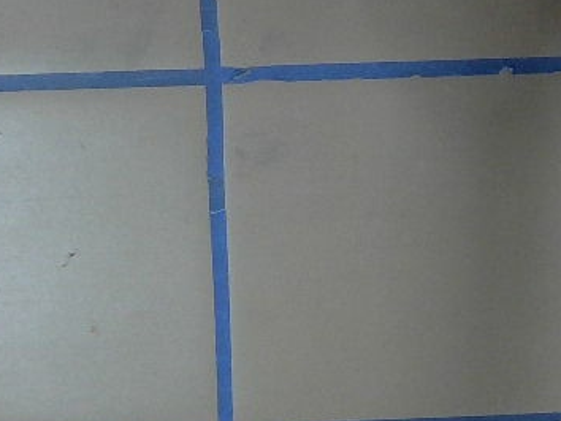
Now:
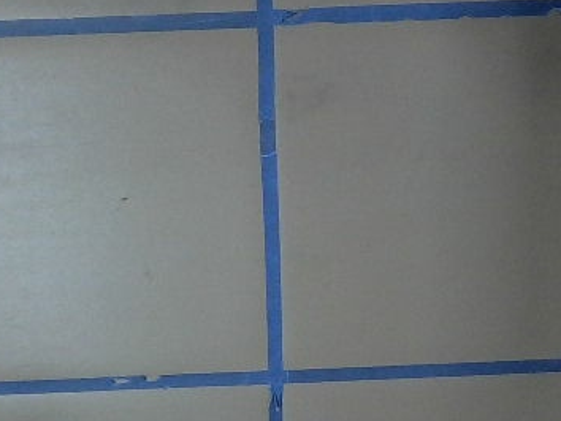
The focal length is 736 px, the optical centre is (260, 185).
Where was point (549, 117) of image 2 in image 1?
[500, 176]
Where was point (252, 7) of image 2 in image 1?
[200, 64]
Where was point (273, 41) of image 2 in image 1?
[221, 99]
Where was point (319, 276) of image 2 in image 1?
[269, 332]
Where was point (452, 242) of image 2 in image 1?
[404, 299]
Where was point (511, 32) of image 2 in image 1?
[461, 92]
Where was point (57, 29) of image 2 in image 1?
[2, 85]
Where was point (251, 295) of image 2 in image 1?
[201, 350]
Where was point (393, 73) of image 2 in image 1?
[343, 131]
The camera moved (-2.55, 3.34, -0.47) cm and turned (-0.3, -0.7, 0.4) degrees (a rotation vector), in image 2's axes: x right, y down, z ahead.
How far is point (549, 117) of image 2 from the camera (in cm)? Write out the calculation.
Match in image 1: (500, 176)
Lens distortion: small
Corrected for the turn = (500, 176) rotated by (0.3, 0.7, -0.4) degrees = (510, 170)
Parallax in y = 170 - 117 = 53 px
Pixels from centre = 170 - 185 = -15 px
Depth = (focal length * move down - pixels from centre * move ahead) / parallax = (736 * 3.34 - (-15) * (-0.47)) / 53 = (2458.24 - 7.05) / 53 = 2451.19 / 53 = 46.2 cm
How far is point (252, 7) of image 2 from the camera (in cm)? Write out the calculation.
Match in image 1: (200, 64)
Lens distortion: small
Corrected for the turn = (200, 64) rotated by (0.3, 0.7, -0.4) degrees = (208, 61)
Parallax in y = 61 - 7 = 54 px
Pixels from centre = 61 - 185 = -124 px
Depth = (focal length * move down - pixels from centre * move ahead) / parallax = (736 * 3.34 - (-124) * (-0.47)) / 54 = (2458.24 - 58.28) / 54 = 2399.96 / 54 = 44.4 cm
